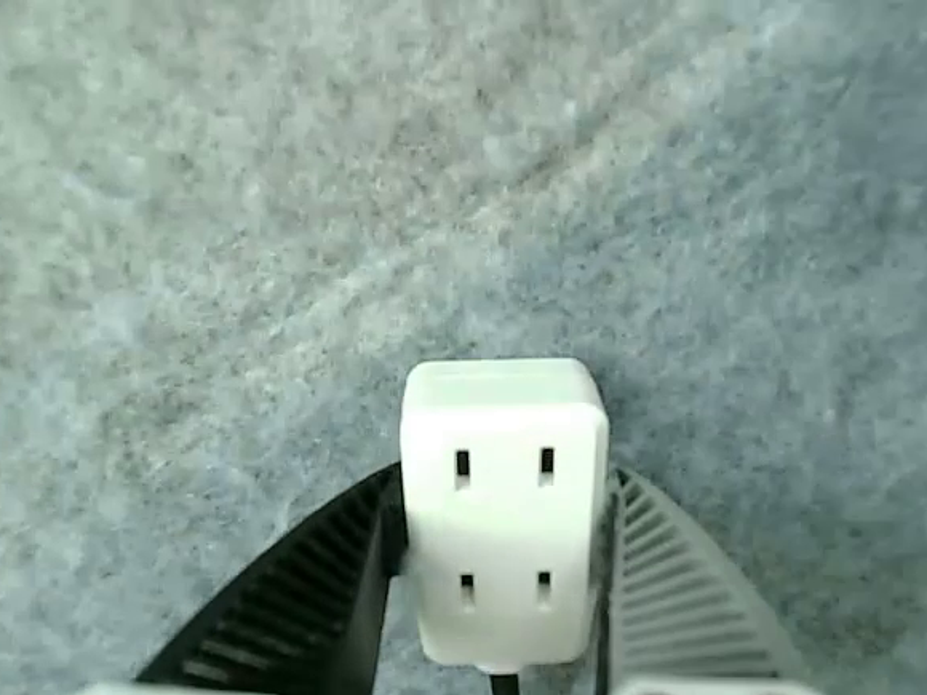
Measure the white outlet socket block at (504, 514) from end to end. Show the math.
Actual span ≈ 5.4 cm
Opposite edges: (504, 360), (504, 671)
Span in the image = 671 - 360 = 311 px
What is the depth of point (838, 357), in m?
0.121
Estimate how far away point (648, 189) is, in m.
0.111
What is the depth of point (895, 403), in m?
0.124
